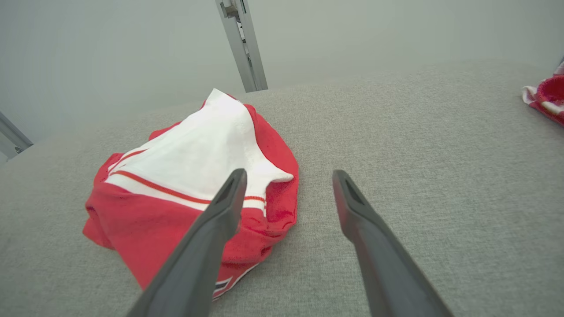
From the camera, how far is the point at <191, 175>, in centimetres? 16.2 centimetres
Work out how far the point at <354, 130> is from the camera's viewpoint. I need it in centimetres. 24.3 centimetres
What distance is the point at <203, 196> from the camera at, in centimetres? 15.8 centimetres
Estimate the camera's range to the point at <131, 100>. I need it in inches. 29.1 inches
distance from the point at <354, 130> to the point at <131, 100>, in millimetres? 796 millimetres
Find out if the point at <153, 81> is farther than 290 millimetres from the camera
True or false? true
